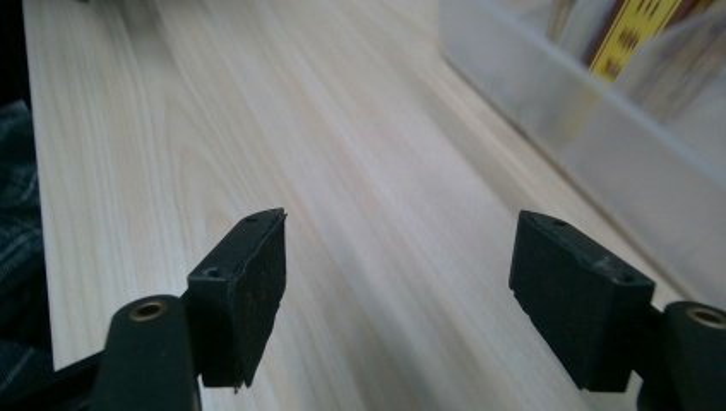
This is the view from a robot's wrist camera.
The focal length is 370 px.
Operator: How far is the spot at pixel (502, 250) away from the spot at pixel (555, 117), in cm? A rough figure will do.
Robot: About 6 centimetres.
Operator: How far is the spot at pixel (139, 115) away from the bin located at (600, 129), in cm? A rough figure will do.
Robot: About 22 centimetres.
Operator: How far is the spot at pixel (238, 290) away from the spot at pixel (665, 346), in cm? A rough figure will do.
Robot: About 7 centimetres.
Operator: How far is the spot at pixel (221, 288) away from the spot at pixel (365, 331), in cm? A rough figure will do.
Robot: About 8 centimetres.
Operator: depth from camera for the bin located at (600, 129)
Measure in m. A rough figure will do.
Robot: 0.13 metres or so.
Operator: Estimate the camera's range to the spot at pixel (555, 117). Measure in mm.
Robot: Looks like 146 millimetres.
